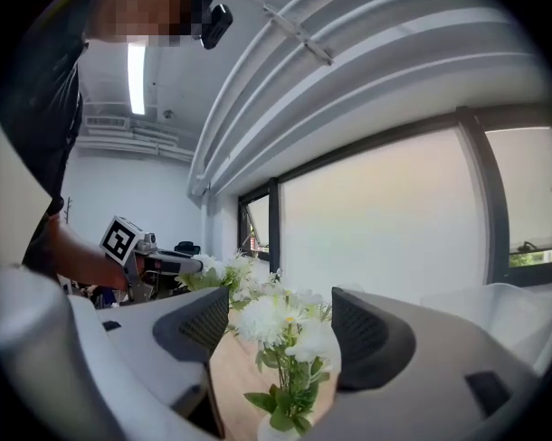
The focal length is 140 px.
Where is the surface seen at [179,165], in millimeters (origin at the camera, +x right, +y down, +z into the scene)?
(-1899, -1074, 2273)

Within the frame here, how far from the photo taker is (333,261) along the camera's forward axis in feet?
3.179

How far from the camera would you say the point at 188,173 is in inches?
93.53

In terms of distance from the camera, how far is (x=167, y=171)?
7.072 ft

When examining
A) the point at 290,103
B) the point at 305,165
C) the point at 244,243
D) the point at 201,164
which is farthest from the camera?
the point at 244,243

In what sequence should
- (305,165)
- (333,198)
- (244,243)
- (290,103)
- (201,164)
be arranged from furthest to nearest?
(244,243), (201,164), (305,165), (333,198), (290,103)

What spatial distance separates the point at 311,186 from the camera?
114.5 centimetres

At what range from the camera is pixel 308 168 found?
43.48 inches

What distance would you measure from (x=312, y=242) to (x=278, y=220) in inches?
18.27

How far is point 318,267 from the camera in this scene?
106.6cm

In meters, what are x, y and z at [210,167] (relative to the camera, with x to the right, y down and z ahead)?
(-0.780, -0.628, 1.479)

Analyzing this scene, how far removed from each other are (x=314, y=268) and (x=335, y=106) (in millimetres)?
1176

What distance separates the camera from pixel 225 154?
1258mm

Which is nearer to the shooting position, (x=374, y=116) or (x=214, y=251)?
(x=374, y=116)

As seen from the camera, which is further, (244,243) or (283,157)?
(244,243)

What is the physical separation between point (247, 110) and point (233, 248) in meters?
1.831

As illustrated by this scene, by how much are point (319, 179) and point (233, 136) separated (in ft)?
2.662

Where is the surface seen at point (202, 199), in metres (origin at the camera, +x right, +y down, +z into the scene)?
(-1.386, -0.399, 2.383)

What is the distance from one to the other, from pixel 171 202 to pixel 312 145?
2602 mm

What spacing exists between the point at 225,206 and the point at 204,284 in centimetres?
191.6

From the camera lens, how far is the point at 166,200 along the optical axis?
7.092 ft

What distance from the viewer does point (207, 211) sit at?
2.357 metres

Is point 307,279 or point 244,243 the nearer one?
point 307,279
